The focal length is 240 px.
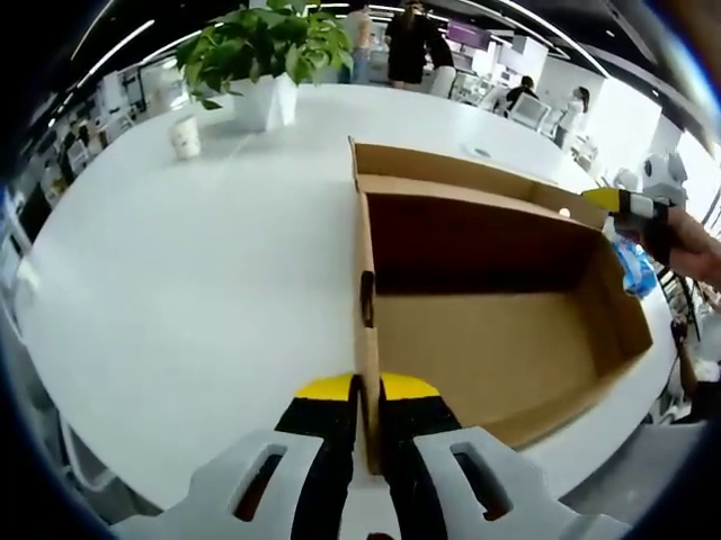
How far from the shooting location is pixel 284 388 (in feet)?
0.50

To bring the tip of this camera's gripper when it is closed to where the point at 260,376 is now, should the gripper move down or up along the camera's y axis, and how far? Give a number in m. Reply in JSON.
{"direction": "down", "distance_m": 0.031}

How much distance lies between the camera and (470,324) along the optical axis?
0.19 metres

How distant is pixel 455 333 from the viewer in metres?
0.18

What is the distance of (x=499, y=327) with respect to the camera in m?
0.19

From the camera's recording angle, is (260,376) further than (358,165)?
No

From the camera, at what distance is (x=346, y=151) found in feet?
1.18

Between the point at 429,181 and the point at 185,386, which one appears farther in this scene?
the point at 429,181

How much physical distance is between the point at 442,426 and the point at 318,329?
0.447ft

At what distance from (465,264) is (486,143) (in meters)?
0.48

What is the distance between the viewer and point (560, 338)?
0.18 meters

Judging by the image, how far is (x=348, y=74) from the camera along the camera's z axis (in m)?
1.94

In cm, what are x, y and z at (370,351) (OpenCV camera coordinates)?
(0.1, 3.5, 9.7)

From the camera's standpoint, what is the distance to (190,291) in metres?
0.19

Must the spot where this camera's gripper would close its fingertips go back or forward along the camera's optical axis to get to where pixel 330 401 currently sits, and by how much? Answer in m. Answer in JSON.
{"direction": "back", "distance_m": 0.042}

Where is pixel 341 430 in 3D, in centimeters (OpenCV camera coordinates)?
(-0.9, 5.4, 6.6)

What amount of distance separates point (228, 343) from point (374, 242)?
145 mm

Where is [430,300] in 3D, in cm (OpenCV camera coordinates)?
(5.3, 2.8, 19.8)

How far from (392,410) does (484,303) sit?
162 millimetres

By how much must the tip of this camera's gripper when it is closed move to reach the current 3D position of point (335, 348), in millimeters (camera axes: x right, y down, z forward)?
(-23, 11, 51)

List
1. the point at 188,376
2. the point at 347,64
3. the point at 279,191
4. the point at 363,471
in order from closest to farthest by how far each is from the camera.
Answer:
the point at 363,471 → the point at 188,376 → the point at 279,191 → the point at 347,64

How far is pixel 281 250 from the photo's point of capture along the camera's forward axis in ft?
0.74

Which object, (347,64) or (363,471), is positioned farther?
(347,64)

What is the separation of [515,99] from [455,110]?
2422 millimetres

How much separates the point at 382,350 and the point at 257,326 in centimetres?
10.3

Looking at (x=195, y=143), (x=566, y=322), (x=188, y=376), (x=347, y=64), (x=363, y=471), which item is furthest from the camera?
(x=347, y=64)

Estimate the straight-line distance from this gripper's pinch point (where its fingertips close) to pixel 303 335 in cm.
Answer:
7.3
